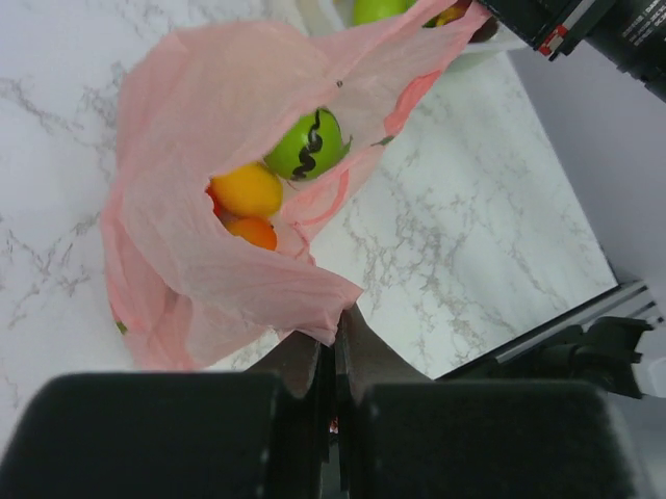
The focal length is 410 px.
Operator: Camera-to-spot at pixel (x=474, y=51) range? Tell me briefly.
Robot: The camera is 0.571 m from the spot at pixel (x=474, y=51).
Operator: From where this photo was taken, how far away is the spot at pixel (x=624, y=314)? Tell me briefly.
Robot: Roughly 0.680 m.
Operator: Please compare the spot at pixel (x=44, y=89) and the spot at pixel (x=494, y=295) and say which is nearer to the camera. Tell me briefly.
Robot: The spot at pixel (x=44, y=89), by the look of it.
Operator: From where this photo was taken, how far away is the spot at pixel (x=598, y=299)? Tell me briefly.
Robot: It's 0.670 m away.
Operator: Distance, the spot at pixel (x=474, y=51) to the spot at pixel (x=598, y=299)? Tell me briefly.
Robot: That's roughly 0.447 m.
